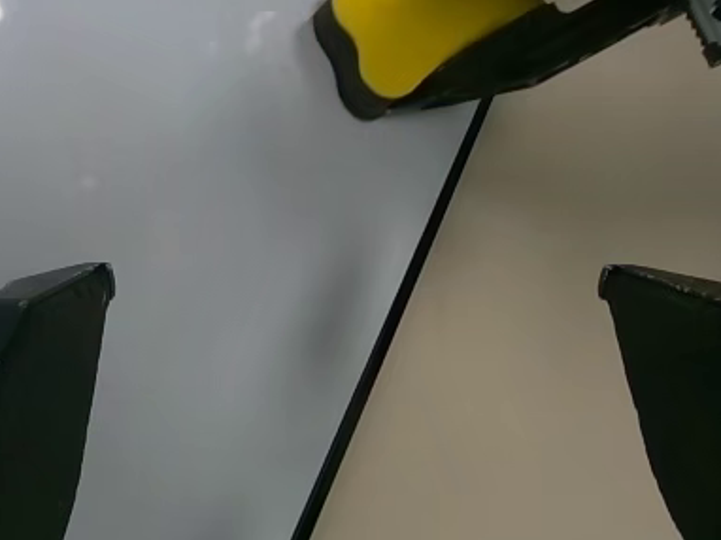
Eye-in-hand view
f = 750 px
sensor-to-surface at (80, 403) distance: 0.089 metres
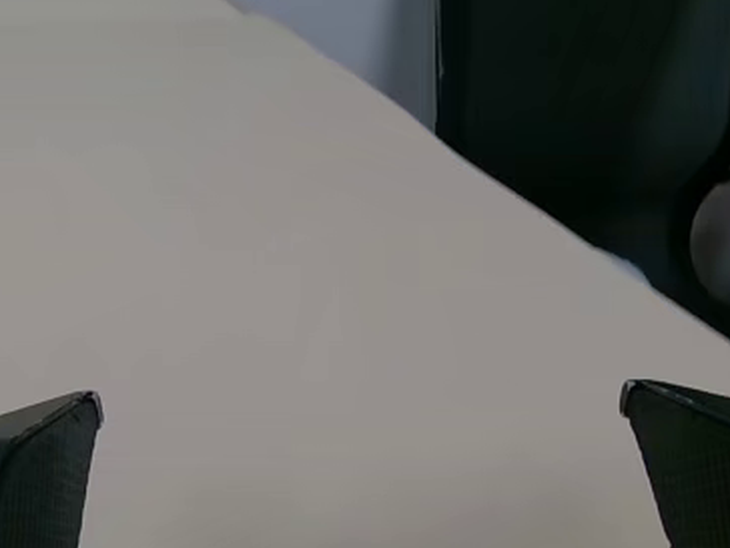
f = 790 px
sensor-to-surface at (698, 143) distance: 1.020 metres
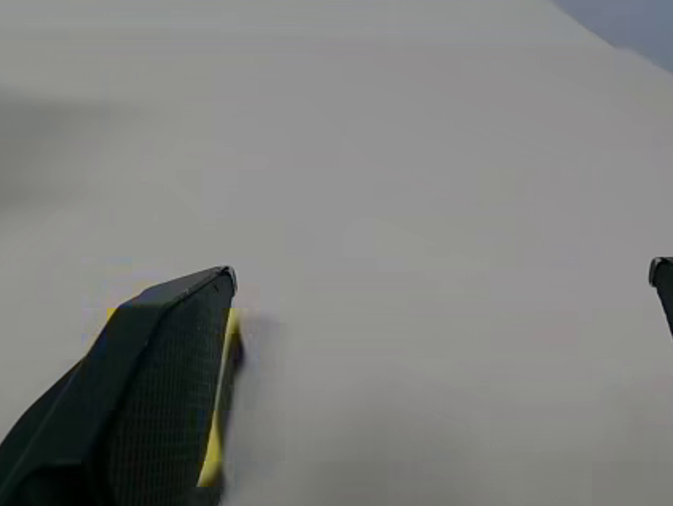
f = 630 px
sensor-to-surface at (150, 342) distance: 0.074 metres
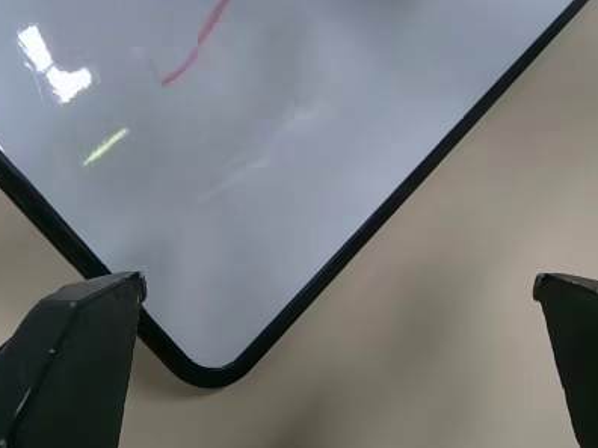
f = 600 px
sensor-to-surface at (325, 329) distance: 0.153 metres
